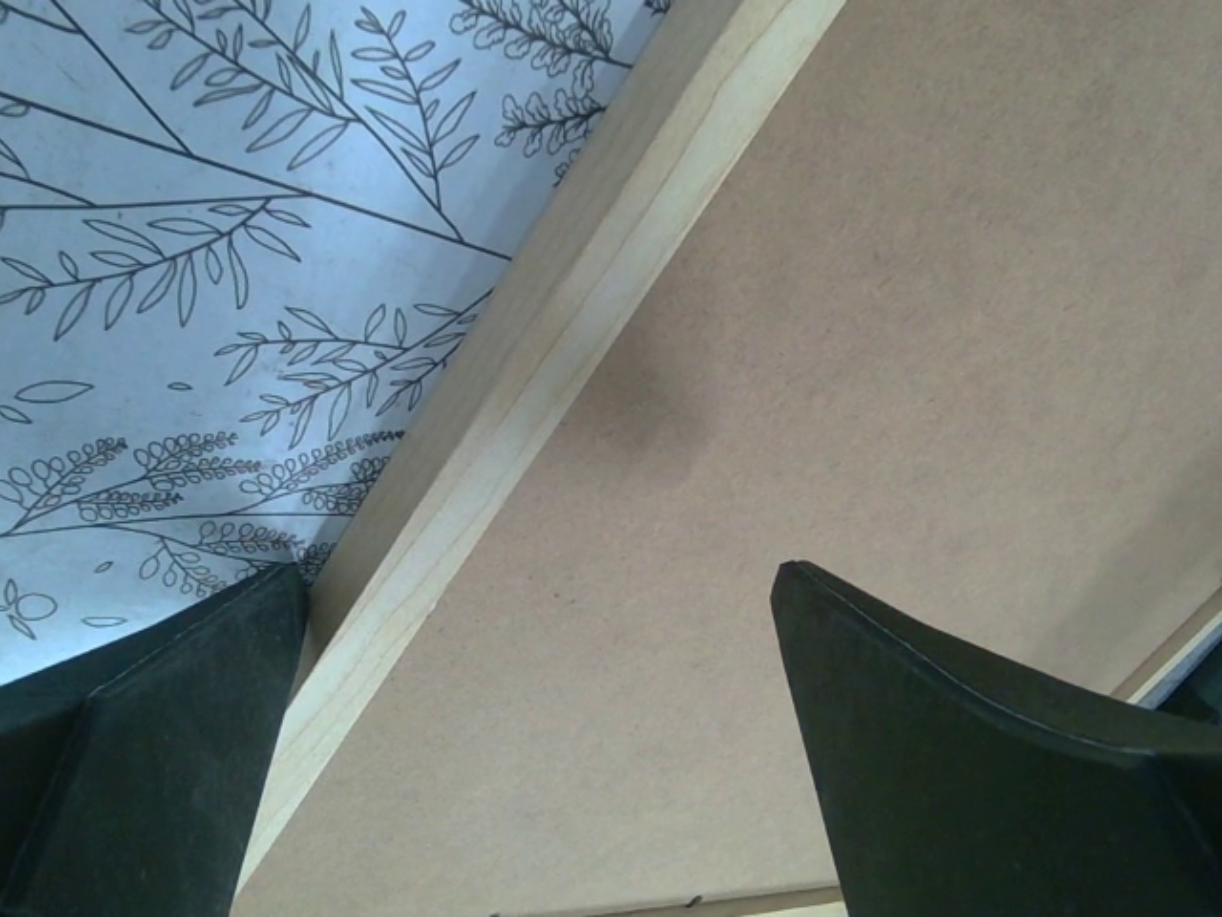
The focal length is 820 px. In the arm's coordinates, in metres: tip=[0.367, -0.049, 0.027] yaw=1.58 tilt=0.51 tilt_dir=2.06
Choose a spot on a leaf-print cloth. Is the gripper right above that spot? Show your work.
Leaf-print cloth: at (134, 224)
Spot straight below the gripper: (507, 523)
Offset right in the image ≈ -0.048 m
Offset up in the image ≈ 0.066 m
Image right, in the arm's axes = (cos(yaw), sin(yaw)) = (cos(1.58), sin(1.58)) = (-0.009, 1.000)
Image up, in the arm's axes = (-sin(yaw), cos(yaw)) = (-1.000, -0.009)
Move = offset right * image right + offset up * image up = -0.048 * (-0.009, 1.000) + 0.066 * (-1.000, -0.009) = (-0.066, -0.049) m
Target = tip + move = (0.367, -0.049) + (-0.066, -0.049) = (0.301, -0.098) m
Length of the move = sqrt((-0.066)^2 + (-0.049)^2) = 0.082 m
Lined up (within 0.02 m)? 0.082 >= 0.02, so no
